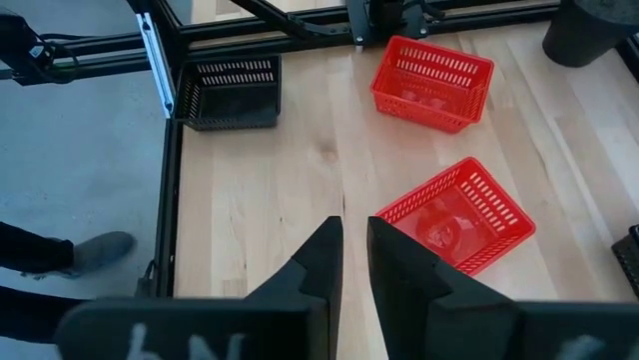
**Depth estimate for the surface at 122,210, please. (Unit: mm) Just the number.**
1295

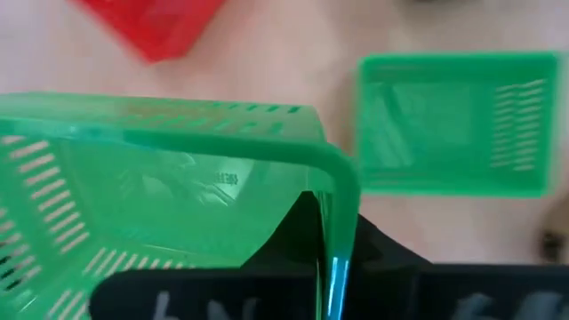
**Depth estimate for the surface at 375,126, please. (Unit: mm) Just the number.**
292

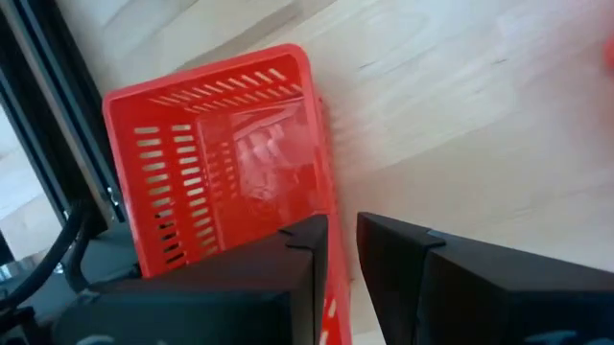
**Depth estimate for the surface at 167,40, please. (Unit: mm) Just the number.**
242

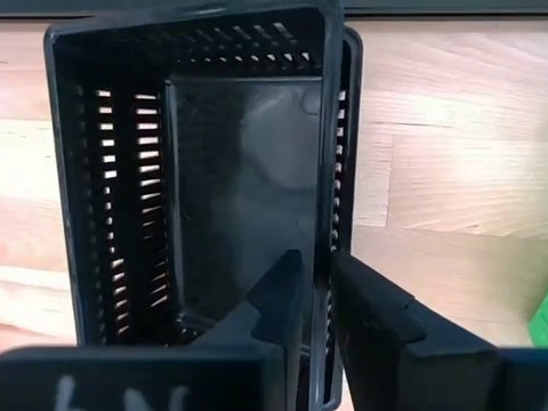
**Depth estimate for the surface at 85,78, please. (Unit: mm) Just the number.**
145

